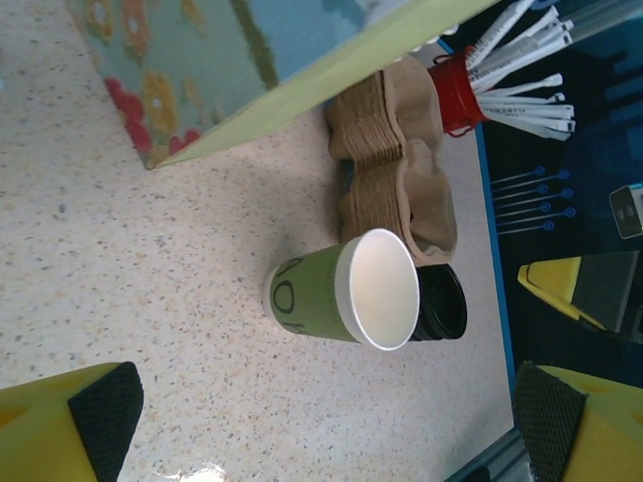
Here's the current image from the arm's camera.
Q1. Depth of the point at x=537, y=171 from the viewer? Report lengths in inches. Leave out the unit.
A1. 30.3

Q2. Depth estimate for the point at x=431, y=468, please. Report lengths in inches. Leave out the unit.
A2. 19.0

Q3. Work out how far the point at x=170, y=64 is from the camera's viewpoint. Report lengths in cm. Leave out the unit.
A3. 22.5

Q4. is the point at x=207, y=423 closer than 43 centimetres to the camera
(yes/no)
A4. Yes.

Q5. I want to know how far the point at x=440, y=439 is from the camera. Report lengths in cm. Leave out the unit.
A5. 50.9

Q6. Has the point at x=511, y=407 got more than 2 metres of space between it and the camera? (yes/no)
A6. No.

